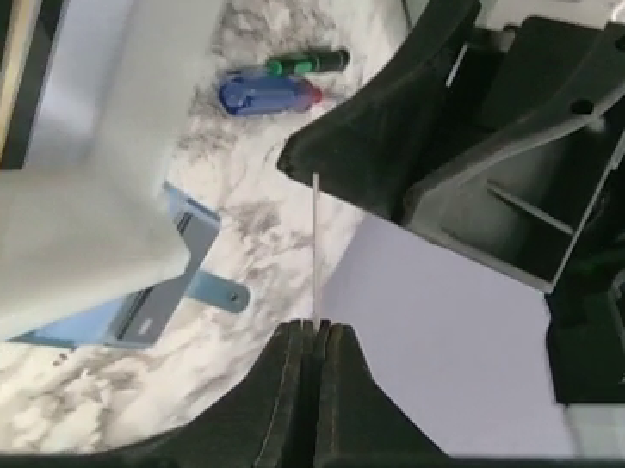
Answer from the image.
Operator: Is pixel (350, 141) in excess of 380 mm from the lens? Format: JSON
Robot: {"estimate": false}
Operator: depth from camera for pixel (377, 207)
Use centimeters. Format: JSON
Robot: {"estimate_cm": 27.4}
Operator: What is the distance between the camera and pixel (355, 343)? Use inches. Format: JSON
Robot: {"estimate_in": 5.1}
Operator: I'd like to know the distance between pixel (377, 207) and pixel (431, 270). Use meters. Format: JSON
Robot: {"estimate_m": 0.618}
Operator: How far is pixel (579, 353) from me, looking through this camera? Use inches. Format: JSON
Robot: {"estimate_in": 13.0}
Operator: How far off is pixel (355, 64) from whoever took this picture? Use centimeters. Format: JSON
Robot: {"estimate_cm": 57.7}
